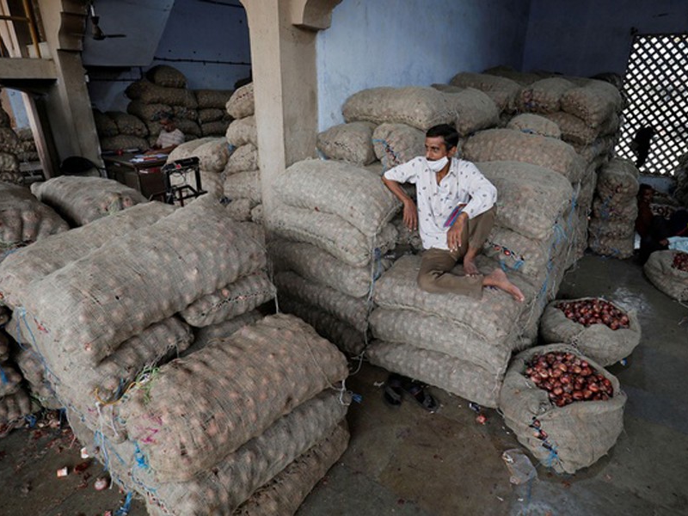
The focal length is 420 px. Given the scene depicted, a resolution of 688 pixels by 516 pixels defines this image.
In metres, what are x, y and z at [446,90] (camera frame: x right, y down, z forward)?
(1.11, -1.81, 4.49)

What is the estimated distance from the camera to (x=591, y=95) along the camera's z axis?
14.0 feet

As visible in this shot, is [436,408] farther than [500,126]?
No

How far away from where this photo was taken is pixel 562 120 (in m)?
4.51

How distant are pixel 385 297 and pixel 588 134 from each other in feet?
10.6

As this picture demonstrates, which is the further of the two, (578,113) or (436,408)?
(578,113)

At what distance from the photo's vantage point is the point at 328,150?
3730 mm

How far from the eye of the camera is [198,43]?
8931 mm

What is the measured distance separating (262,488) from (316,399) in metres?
0.47

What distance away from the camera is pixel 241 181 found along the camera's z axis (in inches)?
162

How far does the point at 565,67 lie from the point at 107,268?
8488mm

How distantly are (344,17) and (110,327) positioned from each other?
3.29 m

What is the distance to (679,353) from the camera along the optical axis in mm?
3203

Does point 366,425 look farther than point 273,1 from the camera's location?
No

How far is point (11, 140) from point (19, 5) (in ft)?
12.3

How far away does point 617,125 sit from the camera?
210 inches

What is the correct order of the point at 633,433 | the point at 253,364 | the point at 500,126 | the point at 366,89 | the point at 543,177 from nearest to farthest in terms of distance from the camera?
1. the point at 253,364
2. the point at 633,433
3. the point at 543,177
4. the point at 366,89
5. the point at 500,126

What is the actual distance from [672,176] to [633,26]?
269cm

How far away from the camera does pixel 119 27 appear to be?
678 cm

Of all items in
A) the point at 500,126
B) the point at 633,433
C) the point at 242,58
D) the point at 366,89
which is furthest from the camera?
the point at 242,58

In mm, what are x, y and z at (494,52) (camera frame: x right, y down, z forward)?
(2455, -3333, 6728)

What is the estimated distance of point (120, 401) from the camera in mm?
1720

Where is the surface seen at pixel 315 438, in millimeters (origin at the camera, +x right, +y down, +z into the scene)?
(-143, 901, 2097)
